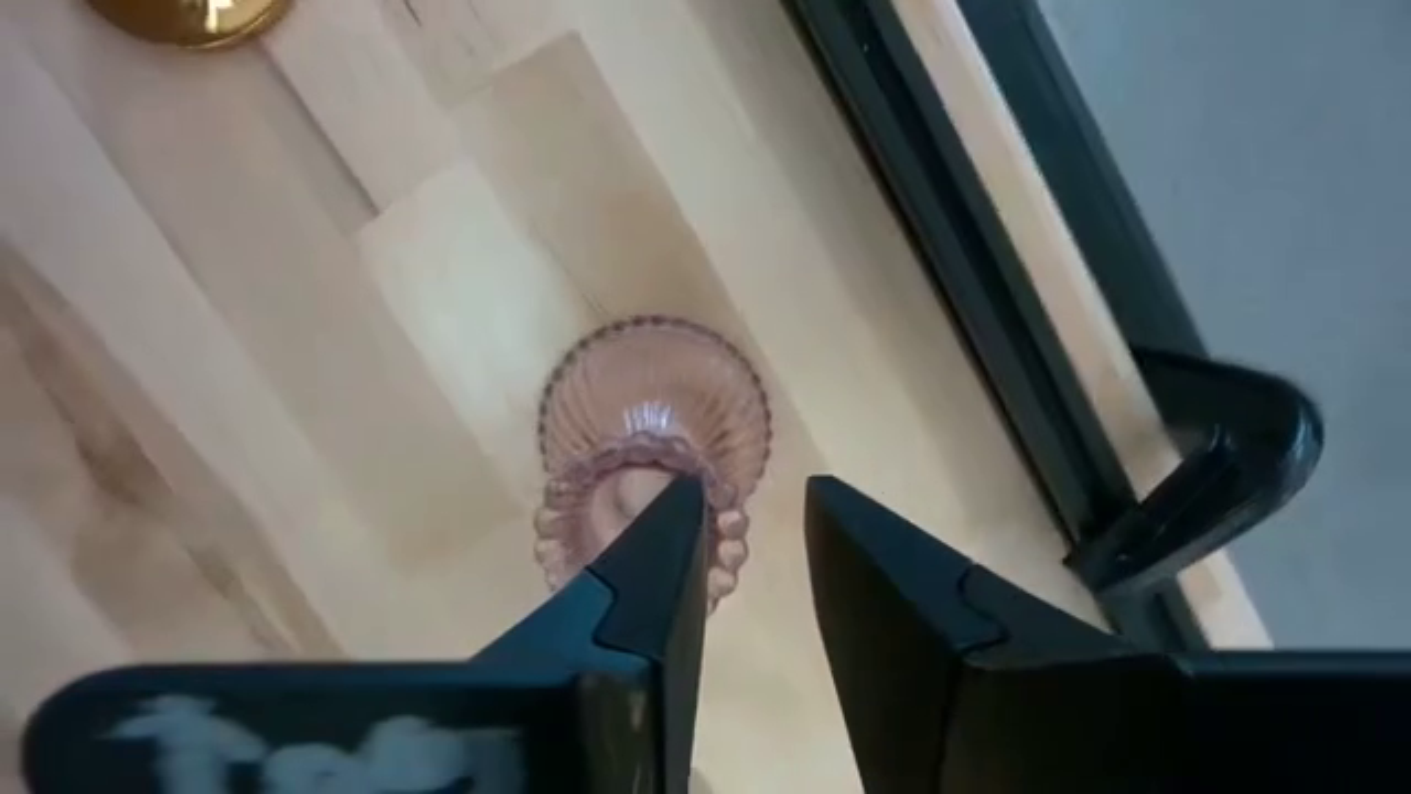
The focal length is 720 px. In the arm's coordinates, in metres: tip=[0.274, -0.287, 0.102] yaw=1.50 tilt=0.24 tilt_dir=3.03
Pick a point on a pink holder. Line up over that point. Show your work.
Pink holder: pixel (655, 420)
Going straight down, the gripper lands at: (737, 411)
Error right in the image ≈ -0.024 m
Error up in the image ≈ -0.002 m
Image right, in the arm's axes = (cos(yaw), sin(yaw)) = (cos(1.50), sin(1.50)) = (0.071, 0.997)
Image up, in the arm's axes = (-sin(yaw), cos(yaw)) = (-0.997, 0.071)
Move = error right * image right + error up * image up = -0.024 * (0.071, 0.997) + (-0.002) * (-0.997, 0.071) = (0.000, -0.024) m
New position = tip + move = (0.274, -0.287) + (0.000, -0.024) = (0.274, -0.311) m
Length of the move = sqrt(0.000^2 + (-0.024)^2) = 0.024 m
Lined up to begin with (within 0.02 m)? 0.024 >= 0.02, so no
